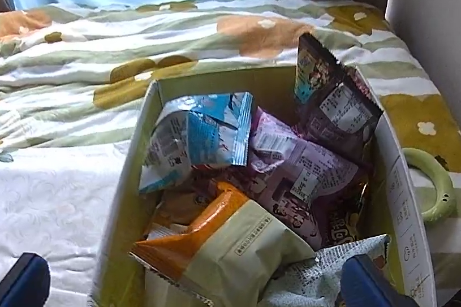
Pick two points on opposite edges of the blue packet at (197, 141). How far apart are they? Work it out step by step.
Actual size ~ 9.5 cm
Edges: (149, 145), (248, 138)
Apparent size = sqrt((248 - 149)**2 + (145 - 138)**2) = 99 px
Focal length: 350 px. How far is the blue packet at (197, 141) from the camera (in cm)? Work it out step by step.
Distance = focal length * actual size / apparent size = 350 * 9.5 / 99 = 33.6 cm
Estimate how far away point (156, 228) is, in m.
0.334
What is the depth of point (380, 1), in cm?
124.2
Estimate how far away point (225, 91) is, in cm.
41.1
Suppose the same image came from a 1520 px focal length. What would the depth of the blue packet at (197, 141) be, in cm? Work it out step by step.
Distance = focal length * actual size / apparent size = 1520 * 9.5 / 99 = 145.9 cm
